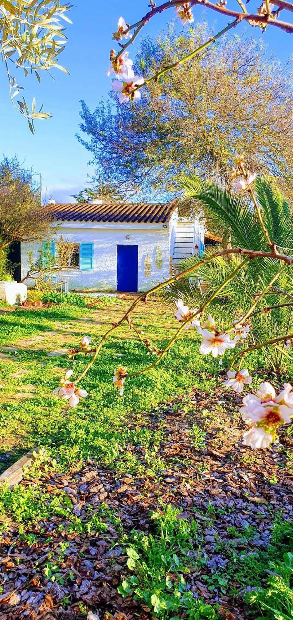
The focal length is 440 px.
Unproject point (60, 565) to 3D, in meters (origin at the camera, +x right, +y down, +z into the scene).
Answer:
(-0.47, 1.40, 2.42)

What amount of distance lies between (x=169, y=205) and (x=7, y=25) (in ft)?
58.5

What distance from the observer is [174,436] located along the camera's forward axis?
13.4ft

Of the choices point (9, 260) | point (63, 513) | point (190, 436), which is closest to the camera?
point (63, 513)

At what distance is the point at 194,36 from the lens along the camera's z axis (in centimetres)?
1516

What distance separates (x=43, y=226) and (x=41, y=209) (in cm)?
72

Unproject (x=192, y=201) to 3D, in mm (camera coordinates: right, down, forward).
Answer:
(1723, -4056, 16547)

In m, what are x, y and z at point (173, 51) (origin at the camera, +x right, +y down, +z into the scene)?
(0.96, -9.12, 15.57)

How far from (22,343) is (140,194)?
1106 cm

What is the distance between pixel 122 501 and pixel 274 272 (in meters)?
3.15

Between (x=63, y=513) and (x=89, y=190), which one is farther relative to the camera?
(x=89, y=190)

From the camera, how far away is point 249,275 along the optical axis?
591 centimetres

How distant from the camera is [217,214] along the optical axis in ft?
19.5

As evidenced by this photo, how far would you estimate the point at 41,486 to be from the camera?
10.7ft

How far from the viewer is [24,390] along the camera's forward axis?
18.3 ft

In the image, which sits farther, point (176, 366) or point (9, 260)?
point (9, 260)

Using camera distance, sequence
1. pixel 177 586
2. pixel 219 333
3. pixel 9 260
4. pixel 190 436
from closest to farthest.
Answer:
pixel 219 333 → pixel 177 586 → pixel 190 436 → pixel 9 260

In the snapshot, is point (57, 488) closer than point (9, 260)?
Yes

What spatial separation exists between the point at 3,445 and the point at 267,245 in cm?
354

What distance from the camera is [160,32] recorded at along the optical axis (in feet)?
52.7

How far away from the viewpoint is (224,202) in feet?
19.0

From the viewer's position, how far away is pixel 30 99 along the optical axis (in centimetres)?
234

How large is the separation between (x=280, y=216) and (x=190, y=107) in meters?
10.0
